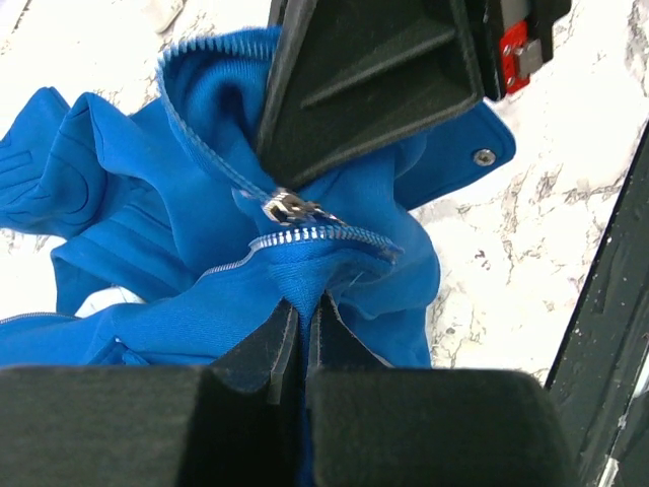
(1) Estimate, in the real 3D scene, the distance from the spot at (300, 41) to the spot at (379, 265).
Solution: about 7.3 cm
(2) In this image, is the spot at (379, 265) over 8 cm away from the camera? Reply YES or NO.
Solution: YES
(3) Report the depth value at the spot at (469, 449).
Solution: about 3.0 cm
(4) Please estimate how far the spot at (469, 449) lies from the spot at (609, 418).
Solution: about 40.6 cm
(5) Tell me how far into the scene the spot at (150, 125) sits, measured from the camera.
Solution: about 28.8 cm
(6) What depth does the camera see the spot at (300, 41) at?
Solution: about 10.3 cm
